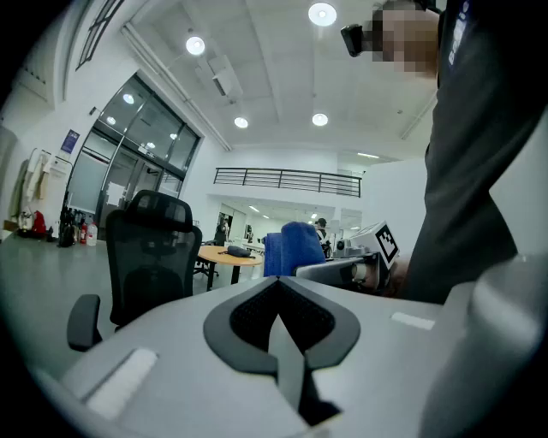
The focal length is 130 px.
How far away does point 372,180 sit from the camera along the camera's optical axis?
10.565 ft

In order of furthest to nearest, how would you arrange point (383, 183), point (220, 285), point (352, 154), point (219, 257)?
1. point (352, 154)
2. point (383, 183)
3. point (220, 285)
4. point (219, 257)

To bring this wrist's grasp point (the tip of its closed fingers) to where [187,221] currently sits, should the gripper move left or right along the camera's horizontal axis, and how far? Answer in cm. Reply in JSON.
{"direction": "left", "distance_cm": 47.5}

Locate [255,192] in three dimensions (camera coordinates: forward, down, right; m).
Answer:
(4.591, -0.839, -0.758)

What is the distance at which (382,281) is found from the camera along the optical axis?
0.14 m

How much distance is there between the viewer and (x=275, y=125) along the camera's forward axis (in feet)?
14.09

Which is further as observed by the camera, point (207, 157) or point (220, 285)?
point (207, 157)

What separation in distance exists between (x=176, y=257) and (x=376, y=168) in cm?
441.6

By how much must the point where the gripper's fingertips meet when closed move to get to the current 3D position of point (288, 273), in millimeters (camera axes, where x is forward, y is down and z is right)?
(35, 16, 7)

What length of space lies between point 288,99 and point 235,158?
3139mm

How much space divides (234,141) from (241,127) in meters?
0.86

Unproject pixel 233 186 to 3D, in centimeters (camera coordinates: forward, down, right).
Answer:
(482.1, -113.6, -168.2)

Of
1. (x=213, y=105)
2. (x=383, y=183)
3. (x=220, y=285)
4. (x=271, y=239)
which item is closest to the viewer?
(x=271, y=239)

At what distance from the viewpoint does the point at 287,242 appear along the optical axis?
6.40 inches

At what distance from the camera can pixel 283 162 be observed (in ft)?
15.53

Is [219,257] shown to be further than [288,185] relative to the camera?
No

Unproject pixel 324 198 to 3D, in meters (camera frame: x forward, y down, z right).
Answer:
(4.118, -0.569, 1.575)

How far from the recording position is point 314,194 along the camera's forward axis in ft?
13.78

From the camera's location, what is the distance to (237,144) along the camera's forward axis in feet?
16.98

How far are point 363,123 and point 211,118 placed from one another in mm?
5454

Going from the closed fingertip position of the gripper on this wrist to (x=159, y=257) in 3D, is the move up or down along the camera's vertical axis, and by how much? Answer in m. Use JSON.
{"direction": "down", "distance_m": 0.155}

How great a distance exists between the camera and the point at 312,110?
3.55 meters

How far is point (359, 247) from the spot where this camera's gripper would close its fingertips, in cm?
14.8

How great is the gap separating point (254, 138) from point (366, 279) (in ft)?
19.47

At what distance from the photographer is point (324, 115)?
3149 millimetres

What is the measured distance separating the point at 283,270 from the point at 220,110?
5.69 meters

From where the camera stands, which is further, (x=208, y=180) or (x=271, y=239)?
(x=208, y=180)
